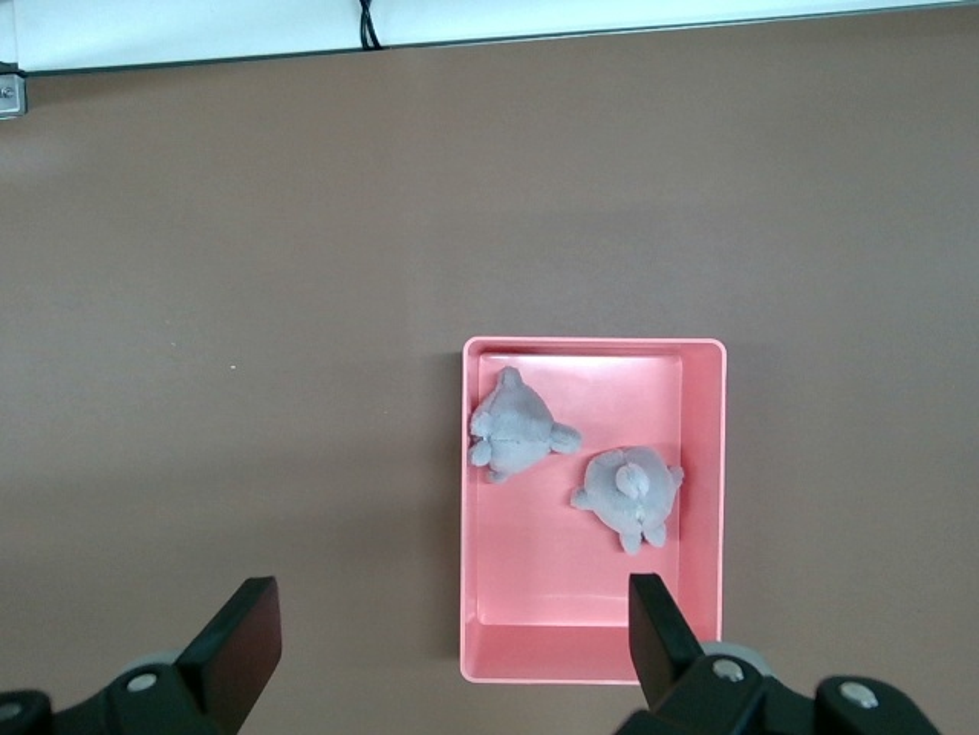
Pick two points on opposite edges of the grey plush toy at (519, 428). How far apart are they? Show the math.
Actual span ≈ 9.0 cm
Edges: (481, 466), (545, 404)
Apparent span = √((545 − 481)² + (466 − 404)²) = 89 px
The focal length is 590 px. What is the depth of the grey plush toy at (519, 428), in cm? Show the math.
Distance from the camera = focal length × actual span / apparent span = 590 × 9.0 / 89 = 59.7 cm
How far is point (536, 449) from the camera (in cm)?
57.7
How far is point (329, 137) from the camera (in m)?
0.638
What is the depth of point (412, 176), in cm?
63.7
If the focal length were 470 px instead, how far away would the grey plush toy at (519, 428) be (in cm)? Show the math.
Distance from the camera = focal length × actual span / apparent span = 470 × 9.0 / 89 = 47.5 cm
